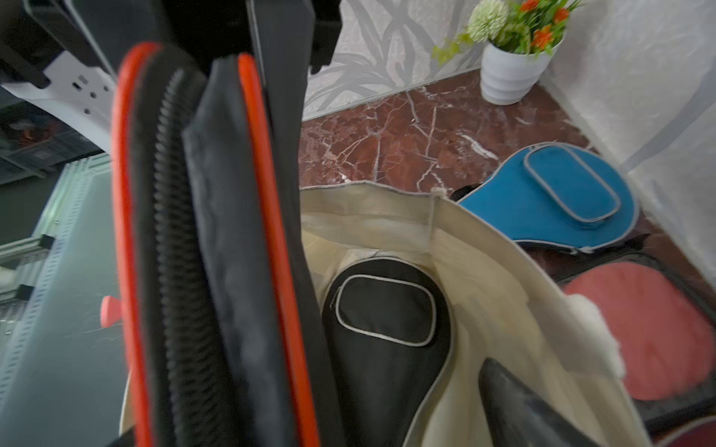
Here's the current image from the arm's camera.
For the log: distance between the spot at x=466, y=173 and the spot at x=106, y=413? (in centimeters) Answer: 75.0 cm
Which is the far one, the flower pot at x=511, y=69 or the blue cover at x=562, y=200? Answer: the flower pot
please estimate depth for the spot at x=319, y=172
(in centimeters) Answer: 56.8 cm
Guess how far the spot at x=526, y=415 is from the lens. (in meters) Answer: 0.070 m
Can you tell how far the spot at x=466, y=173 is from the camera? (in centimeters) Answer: 49.7 cm
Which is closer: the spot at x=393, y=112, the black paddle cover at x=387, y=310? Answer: the black paddle cover at x=387, y=310
